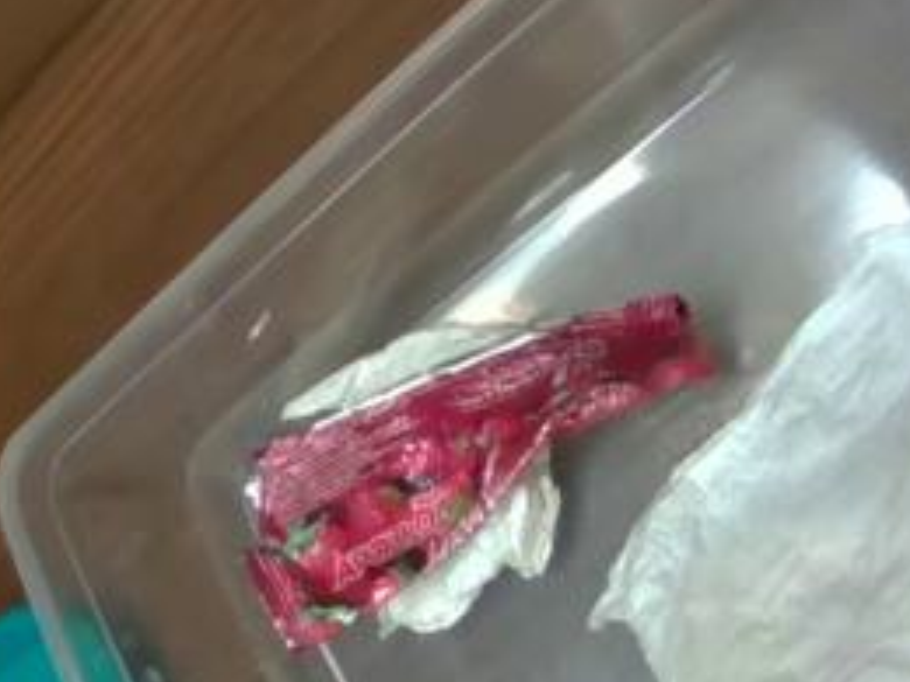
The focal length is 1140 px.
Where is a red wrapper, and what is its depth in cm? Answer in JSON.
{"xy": [379, 484], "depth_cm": 31.5}
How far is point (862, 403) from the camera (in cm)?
28.5
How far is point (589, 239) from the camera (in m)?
0.336
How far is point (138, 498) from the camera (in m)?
0.422
